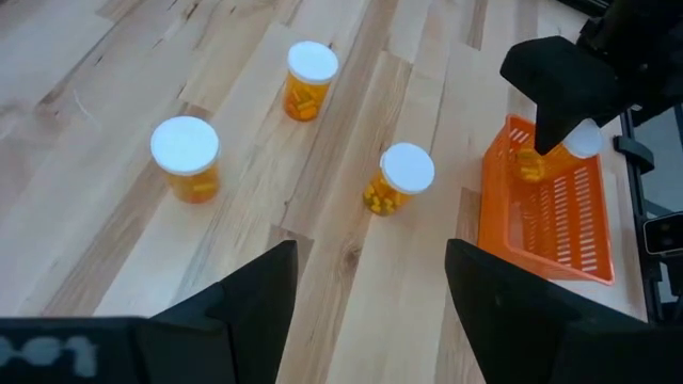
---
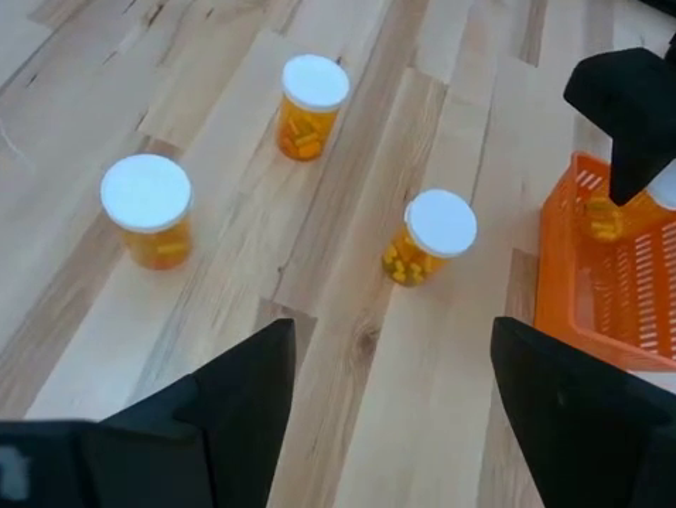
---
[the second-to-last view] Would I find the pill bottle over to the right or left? left
